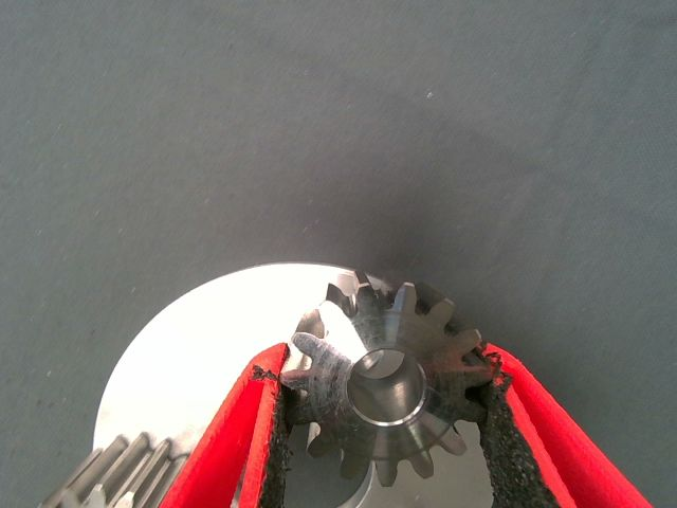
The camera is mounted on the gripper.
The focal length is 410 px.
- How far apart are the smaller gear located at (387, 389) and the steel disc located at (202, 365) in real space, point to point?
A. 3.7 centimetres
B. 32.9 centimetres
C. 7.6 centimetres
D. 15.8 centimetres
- C.
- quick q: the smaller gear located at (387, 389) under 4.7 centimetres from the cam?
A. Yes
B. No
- B.
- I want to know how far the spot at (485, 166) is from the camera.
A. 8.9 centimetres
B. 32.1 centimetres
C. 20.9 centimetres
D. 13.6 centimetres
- D.
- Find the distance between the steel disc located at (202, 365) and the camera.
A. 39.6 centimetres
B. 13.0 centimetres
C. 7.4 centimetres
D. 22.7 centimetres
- B.
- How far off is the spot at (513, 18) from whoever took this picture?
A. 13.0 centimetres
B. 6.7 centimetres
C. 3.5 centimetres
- A.
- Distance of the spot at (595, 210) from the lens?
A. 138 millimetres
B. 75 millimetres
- A.
